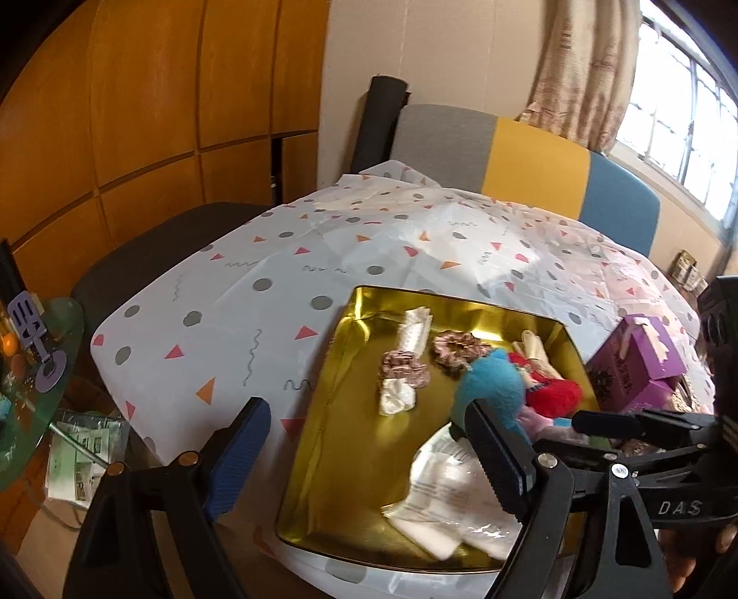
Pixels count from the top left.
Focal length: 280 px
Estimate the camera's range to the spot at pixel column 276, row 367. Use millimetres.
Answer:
around 298 mm
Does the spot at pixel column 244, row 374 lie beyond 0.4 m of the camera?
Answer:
no
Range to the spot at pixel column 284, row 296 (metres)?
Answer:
around 0.392 m
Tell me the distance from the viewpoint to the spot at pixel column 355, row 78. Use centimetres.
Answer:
around 102.2 cm
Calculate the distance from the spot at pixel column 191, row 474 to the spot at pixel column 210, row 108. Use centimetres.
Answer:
around 108.4 cm
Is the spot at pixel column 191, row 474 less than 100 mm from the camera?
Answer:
yes
